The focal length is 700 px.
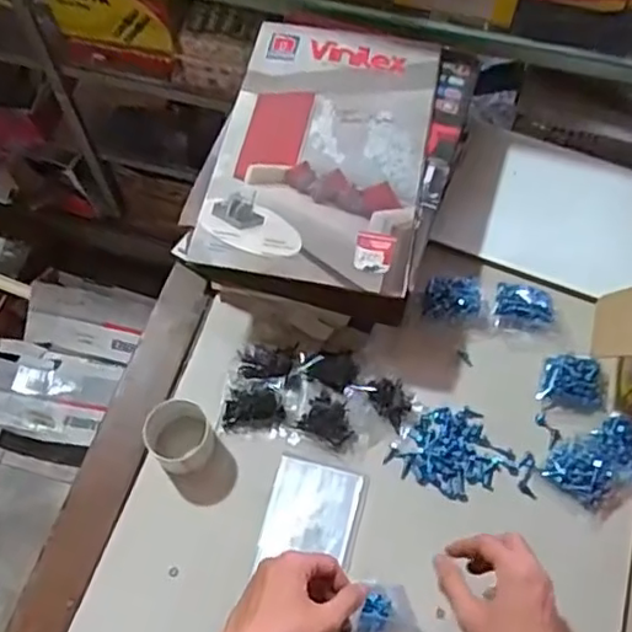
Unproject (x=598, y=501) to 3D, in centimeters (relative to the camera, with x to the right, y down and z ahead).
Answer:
(26.9, 17.6, 66.1)

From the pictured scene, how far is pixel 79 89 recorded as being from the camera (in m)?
1.198

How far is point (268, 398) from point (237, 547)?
146mm

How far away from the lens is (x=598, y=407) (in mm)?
705

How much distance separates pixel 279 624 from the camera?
1.642 feet

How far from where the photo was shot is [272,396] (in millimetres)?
709

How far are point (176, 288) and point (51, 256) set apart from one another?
859 millimetres

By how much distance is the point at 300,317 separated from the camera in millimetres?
718

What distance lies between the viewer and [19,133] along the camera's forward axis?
51.14 inches

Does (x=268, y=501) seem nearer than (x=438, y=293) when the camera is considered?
Yes

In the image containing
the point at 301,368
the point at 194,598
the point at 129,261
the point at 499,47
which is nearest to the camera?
the point at 194,598

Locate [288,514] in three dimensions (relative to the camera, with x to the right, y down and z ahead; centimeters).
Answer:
(-2.6, 19.0, 66.8)

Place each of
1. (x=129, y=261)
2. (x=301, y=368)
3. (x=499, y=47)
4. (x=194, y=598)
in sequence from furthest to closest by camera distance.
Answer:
1. (x=129, y=261)
2. (x=499, y=47)
3. (x=301, y=368)
4. (x=194, y=598)

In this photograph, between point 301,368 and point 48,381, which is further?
point 48,381

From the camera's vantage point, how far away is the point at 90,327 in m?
1.465

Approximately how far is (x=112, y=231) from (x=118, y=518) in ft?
2.838

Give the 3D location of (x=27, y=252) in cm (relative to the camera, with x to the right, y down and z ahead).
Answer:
(-62.9, -13.8, 153.0)

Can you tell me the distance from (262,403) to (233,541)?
13.5cm

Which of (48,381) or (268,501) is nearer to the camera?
(268,501)

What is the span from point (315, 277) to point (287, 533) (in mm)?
243

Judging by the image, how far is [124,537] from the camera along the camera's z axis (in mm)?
667

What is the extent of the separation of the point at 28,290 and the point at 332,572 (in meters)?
1.123

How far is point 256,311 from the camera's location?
726 millimetres
